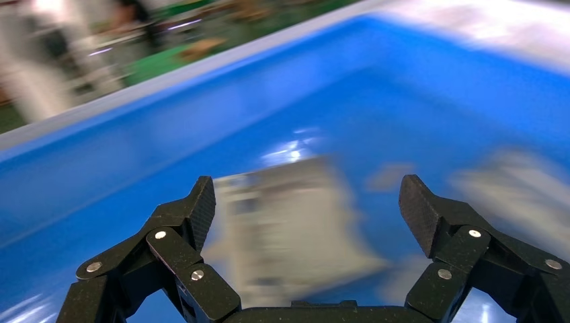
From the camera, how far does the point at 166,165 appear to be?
34.6 centimetres

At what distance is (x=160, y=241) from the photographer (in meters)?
0.102

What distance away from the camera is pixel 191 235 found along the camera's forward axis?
121 mm

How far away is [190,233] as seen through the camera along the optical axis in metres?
0.121

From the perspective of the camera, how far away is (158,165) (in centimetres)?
34.2

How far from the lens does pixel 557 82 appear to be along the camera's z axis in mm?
292

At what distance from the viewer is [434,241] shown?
12.1 centimetres
